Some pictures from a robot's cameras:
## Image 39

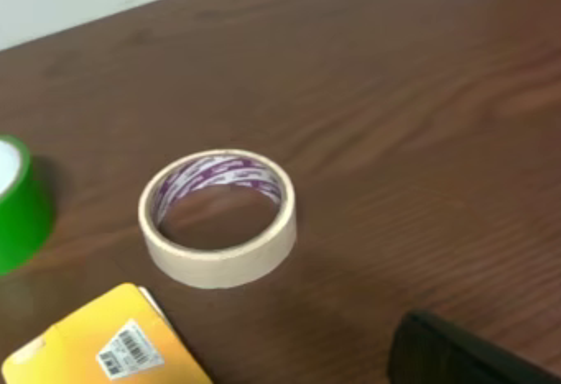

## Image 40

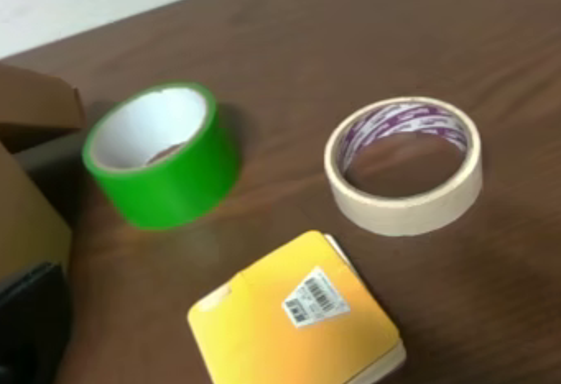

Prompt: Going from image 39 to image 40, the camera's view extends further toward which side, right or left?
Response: left

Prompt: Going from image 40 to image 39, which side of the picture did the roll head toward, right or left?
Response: left

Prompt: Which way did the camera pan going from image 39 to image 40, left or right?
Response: left

